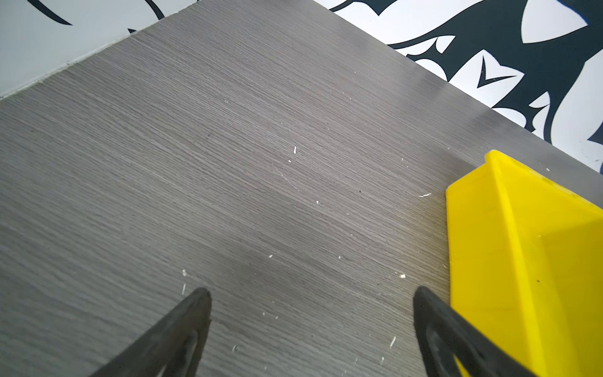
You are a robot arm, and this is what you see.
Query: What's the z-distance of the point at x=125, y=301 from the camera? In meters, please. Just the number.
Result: 0.149
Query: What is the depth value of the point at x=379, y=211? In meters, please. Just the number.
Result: 0.253
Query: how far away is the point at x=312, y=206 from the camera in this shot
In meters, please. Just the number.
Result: 0.229
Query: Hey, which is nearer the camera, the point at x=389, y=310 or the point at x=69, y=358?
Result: point at x=69, y=358
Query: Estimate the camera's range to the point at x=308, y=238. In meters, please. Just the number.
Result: 0.211
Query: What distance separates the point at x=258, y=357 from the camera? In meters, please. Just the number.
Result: 0.157
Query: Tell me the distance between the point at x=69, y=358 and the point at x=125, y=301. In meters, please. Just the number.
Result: 0.035
